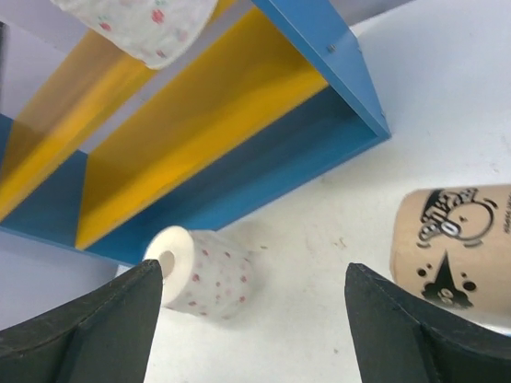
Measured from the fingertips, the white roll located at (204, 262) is 364 mm away.
